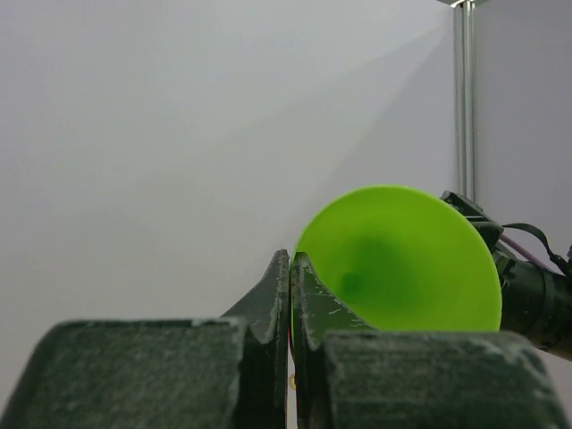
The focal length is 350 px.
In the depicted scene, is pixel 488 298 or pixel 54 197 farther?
pixel 54 197

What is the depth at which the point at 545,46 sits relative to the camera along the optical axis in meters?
0.722

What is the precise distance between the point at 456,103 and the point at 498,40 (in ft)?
0.534

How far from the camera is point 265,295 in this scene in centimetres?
9.6

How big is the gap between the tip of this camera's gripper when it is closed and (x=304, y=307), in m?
0.063

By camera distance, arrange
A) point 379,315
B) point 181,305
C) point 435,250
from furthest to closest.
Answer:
1. point 181,305
2. point 379,315
3. point 435,250

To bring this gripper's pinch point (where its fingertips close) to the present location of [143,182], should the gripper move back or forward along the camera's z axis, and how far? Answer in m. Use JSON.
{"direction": "forward", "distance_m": 0.312}

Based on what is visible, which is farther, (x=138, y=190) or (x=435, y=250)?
(x=138, y=190)

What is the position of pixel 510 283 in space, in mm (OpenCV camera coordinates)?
(148, 46, 232)

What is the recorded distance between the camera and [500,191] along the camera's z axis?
31.33 inches

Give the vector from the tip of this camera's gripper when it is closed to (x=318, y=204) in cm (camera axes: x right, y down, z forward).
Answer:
(4.8, -3.8, 47.0)

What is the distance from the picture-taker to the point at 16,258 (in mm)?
391

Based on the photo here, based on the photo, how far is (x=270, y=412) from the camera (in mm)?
66

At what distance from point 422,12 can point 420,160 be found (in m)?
0.318

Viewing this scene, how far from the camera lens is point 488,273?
134mm

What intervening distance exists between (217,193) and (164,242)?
103mm

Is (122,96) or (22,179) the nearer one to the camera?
(22,179)

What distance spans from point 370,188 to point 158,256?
0.402 metres

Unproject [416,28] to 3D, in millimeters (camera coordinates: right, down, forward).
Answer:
(268, -400, 740)

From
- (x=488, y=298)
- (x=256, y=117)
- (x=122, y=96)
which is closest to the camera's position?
(x=488, y=298)

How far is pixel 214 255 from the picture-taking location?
0.518m

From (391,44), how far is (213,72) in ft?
1.302

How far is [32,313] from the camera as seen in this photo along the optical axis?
401 mm

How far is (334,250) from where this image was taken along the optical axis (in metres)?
0.174

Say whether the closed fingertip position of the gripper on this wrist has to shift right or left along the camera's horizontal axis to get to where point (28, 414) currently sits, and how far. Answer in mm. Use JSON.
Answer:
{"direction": "left", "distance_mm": 23}

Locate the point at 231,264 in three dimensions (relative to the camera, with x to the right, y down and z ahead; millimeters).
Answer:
(-90, 75, 533)

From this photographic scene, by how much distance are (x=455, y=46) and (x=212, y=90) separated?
2.096ft
